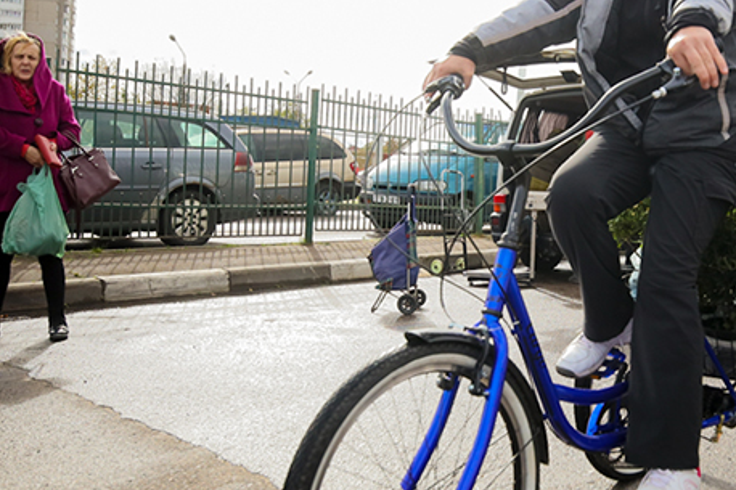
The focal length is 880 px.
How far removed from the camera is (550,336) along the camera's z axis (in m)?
6.15

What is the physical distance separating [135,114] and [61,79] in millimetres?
857

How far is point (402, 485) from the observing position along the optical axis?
1.98 metres

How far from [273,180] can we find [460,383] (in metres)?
9.87

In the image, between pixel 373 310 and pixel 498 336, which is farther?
pixel 373 310

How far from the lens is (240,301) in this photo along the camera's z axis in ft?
25.3

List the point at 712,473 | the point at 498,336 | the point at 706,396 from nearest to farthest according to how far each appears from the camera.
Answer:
1. the point at 498,336
2. the point at 706,396
3. the point at 712,473

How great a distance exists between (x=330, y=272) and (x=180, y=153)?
9.34ft

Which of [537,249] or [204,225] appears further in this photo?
[204,225]

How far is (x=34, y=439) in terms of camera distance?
3.81 m

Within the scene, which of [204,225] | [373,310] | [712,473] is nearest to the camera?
[712,473]

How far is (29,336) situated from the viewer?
6046mm

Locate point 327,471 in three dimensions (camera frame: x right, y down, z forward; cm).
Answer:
(-8, 46, 178)

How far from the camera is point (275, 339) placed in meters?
5.98

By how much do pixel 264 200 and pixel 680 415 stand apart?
9.72m

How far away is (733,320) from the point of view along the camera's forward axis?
8.75 ft

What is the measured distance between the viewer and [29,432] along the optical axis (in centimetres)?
390

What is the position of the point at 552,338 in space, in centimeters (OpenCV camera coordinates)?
(129, 65, 609)

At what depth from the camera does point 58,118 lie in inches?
237

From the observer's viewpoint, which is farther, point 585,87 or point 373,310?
point 373,310

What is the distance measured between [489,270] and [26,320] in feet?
16.8

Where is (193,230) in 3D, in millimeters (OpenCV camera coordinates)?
(-2130, -172, 11176)

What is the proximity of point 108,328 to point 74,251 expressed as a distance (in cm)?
402
